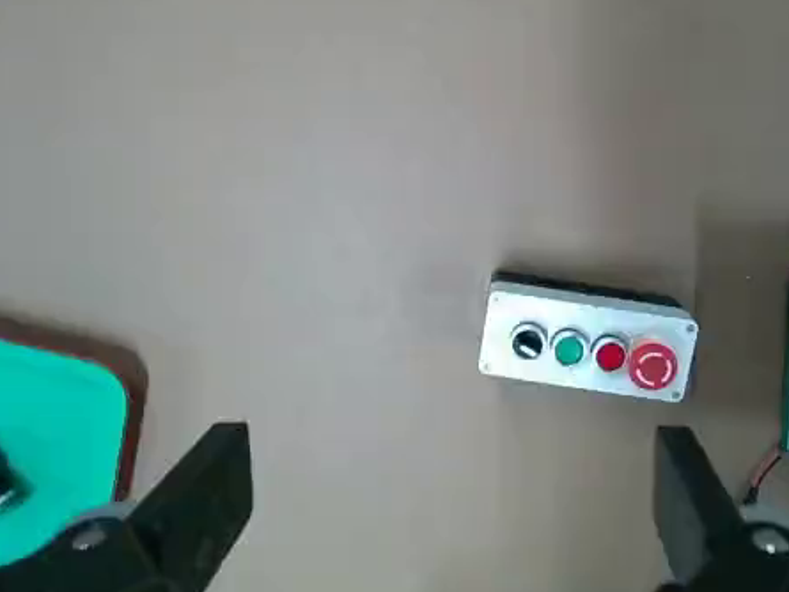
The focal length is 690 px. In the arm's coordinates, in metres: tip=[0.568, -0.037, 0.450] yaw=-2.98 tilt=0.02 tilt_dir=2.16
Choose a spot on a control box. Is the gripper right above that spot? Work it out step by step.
Control box: at (552, 332)
Spot straight below the gripper: (489, 197)
Offset right in the image: about 0.050 m
Offset up in the image: about -0.101 m
Image right, in the arm's axes = (cos(yaw), sin(yaw)) = (cos(-2.98), sin(-2.98)) = (-0.987, -0.161)
Image up, in the arm's axes = (-sin(yaw), cos(yaw)) = (0.161, -0.987)
Move = offset right * image right + offset up * image up = 0.050 * (-0.987, -0.161) + (-0.101) * (0.161, -0.987) = (-0.066, 0.092) m
New position = tip + move = (0.568, -0.037) + (-0.066, 0.092) = (0.502, 0.055) m
Length of the move = sqrt((-0.066)^2 + 0.092^2) = 0.113 m
Lined up (within 0.02 m)? 0.113 >= 0.02, so no
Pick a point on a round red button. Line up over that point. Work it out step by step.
Round red button: at (655, 362)
Spot straight below the gripper: (489, 197)
Offset right in the image: about 0.129 m
Offset up in the image: about -0.120 m
Image right, in the arm's axes = (cos(yaw), sin(yaw)) = (cos(-2.98), sin(-2.98)) = (-0.987, -0.161)
Image up, in the arm's axes = (-sin(yaw), cos(yaw)) = (0.161, -0.987)
Move = offset right * image right + offset up * image up = 0.129 * (-0.987, -0.161) + (-0.120) * (0.161, -0.987) = (-0.147, 0.098) m
New position = tip + move = (0.568, -0.037) + (-0.147, 0.098) = (0.421, 0.061) m
Length of the move = sqrt((-0.147)^2 + 0.098^2) = 0.177 m
Lined up before moving (within 0.02 m)? 0.177 >= 0.02, so no
